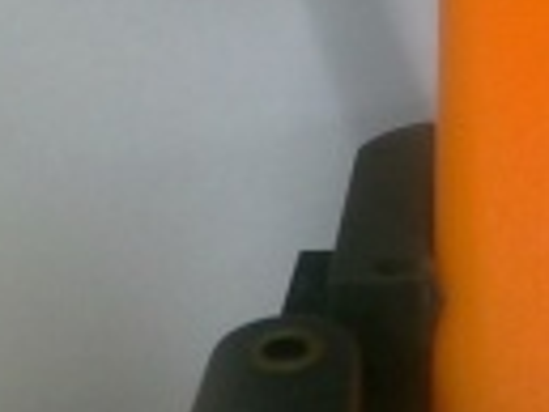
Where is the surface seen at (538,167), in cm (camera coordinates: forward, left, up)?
(8.4, -2.5, 0.4)

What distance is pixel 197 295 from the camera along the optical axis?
0.16 metres

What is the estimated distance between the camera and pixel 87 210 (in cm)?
17.0

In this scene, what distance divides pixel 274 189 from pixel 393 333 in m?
0.09

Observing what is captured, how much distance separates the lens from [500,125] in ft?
0.29

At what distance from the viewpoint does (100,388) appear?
151 mm

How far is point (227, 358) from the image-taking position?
7.4 centimetres

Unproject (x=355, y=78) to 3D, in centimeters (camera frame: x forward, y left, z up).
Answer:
(18.0, -1.6, 2.5)

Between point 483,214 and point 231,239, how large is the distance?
83mm

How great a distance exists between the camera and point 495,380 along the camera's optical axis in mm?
75

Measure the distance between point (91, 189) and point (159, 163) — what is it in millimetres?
12

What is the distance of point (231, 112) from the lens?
7.03 inches

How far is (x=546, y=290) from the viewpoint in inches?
3.07

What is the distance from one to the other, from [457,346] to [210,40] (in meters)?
0.12

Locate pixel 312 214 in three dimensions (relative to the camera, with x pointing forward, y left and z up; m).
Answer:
(0.164, -0.007, -0.001)

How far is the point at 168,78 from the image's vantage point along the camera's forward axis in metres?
0.18
